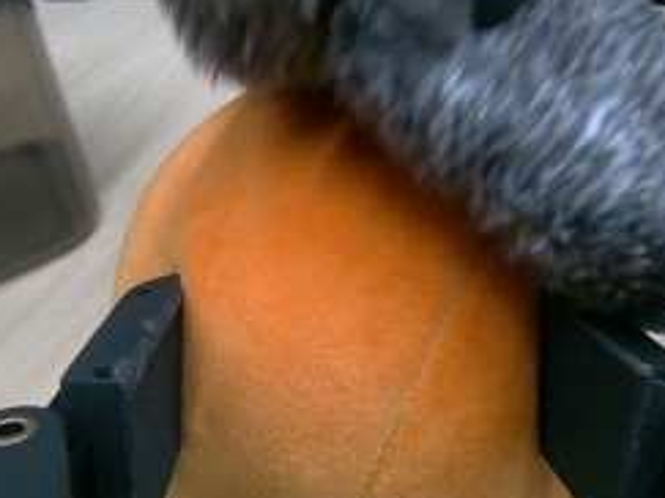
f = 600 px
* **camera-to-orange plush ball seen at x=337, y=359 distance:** 3.1 in
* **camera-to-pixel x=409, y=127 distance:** 3.5 in
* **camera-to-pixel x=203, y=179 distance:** 3.8 in
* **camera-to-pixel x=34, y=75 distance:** 8.6 in
